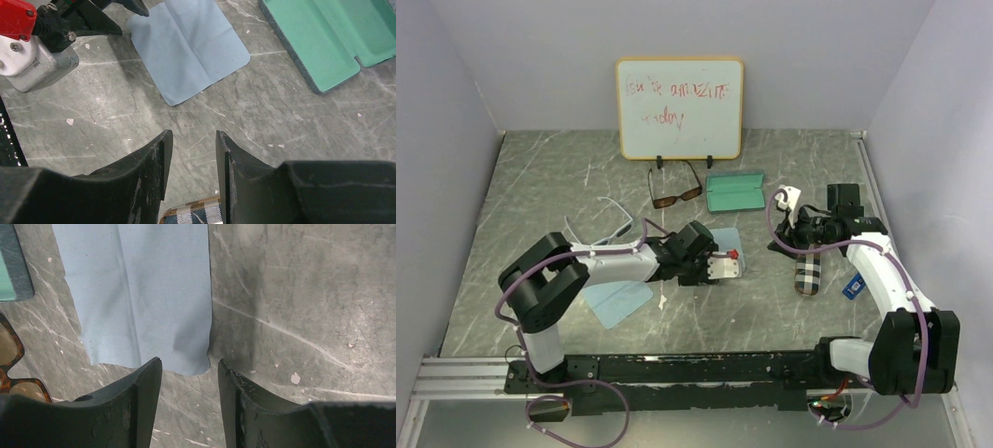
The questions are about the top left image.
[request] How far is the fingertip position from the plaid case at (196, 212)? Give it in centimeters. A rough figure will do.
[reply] about 13 cm
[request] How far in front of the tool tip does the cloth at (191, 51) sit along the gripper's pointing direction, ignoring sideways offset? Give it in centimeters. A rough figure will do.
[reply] about 16 cm
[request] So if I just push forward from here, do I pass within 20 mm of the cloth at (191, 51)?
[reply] no
